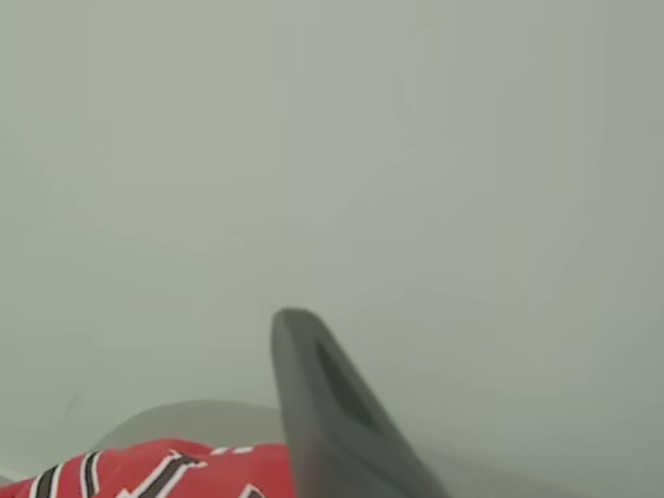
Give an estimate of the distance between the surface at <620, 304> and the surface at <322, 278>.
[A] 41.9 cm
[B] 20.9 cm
B
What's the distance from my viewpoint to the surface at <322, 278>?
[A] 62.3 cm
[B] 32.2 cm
A
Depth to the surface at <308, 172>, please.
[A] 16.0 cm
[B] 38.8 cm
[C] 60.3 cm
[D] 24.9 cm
C
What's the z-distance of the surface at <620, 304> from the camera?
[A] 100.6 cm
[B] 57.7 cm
B
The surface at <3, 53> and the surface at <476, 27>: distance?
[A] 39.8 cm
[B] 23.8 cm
A
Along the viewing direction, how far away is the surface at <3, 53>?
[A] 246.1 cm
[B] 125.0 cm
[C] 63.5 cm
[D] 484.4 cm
C
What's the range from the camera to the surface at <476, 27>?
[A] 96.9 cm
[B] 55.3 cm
B
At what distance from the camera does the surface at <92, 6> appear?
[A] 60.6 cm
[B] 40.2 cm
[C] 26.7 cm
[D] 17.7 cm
A
